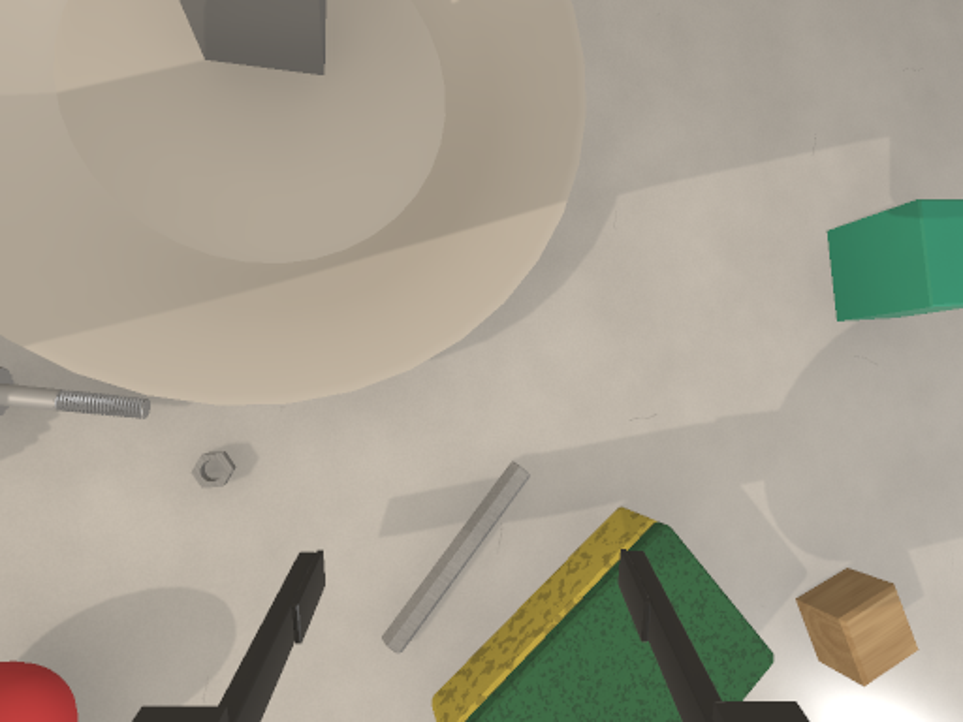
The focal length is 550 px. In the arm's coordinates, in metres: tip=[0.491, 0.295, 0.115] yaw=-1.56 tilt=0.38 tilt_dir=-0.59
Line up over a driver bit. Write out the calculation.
Driver bit: at (454, 559)
Where the gripper would land: (457, 545)
Gap right in the image ~ -0.001 m
Gap up in the image ~ -0.004 m
Image right, in the arm's axes = (cos(yaw), sin(yaw)) = (cos(-1.56), sin(-1.56)) = (0.011, -1.000)
Image up, in the arm's axes = (-sin(yaw), cos(yaw)) = (1.000, 0.011)
Move = gap right * image right + gap up * image up = -0.001 * (0.011, -1.000) + (-0.004) * (1.000, 0.011) = (-0.004, 0.001) m
New position = tip + move = (0.491, 0.295) + (-0.004, 0.001) = (0.487, 0.296) m
Length of the move = sqrt((-0.004)**2 + 0.001**2) = 0.004 m
Lined up already (within 0.02 m)? 0.004 < 0.02, so yes
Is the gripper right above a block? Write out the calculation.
Block: at (856, 625)
Where the gripper would land: (457, 545)
Gap right in the image ~ 0.136 m
Gap up in the image ~ -0.031 m
Image right, in the arm's axes = (cos(yaw), sin(yaw)) = (cos(-1.56), sin(-1.56)) = (0.011, -1.000)
Image up, in the arm's axes = (-sin(yaw), cos(yaw)) = (1.000, 0.011)
Move = gap right * image right + gap up * image up = 0.136 * (0.011, -1.000) + (-0.031) * (1.000, 0.011) = (-0.030, -0.136) m
New position = tip + move = (0.491, 0.295) + (-0.030, -0.136) = (0.461, 0.159) m
Length of the move = sqrt((-0.030)**2 + (-0.136)**2) = 0.139 m
Lined up (within 0.02 m)? 0.139 >= 0.02, so no
